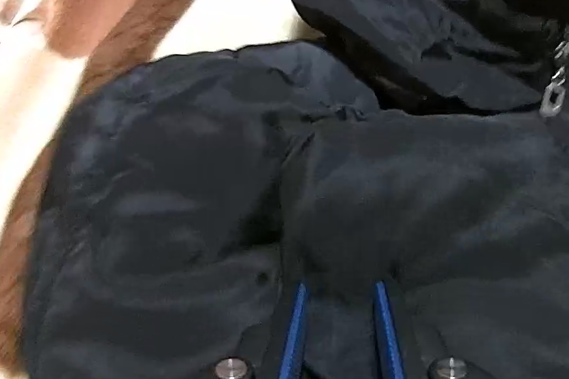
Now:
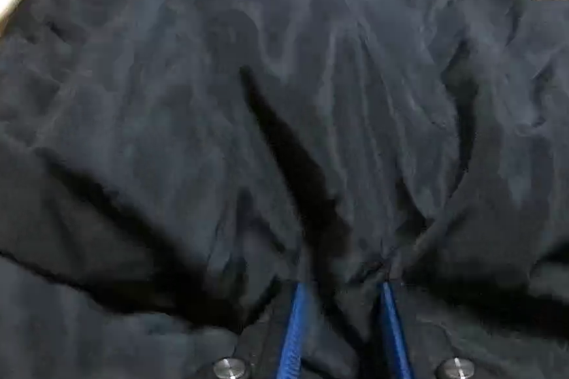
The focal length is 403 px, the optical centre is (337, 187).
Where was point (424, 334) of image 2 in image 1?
on the gripper
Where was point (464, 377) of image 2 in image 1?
on the gripper
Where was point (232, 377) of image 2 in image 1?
on the gripper
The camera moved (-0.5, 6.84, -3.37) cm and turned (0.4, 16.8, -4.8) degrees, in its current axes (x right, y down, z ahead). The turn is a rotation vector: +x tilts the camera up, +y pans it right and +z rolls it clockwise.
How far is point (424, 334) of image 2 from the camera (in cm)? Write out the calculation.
Match in image 1: it moves with the camera, so can't triangulate
Depth ~ 8.5 cm
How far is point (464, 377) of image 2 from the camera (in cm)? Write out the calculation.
Match in image 1: it moves with the camera, so can't triangulate
Depth ~ 7.1 cm
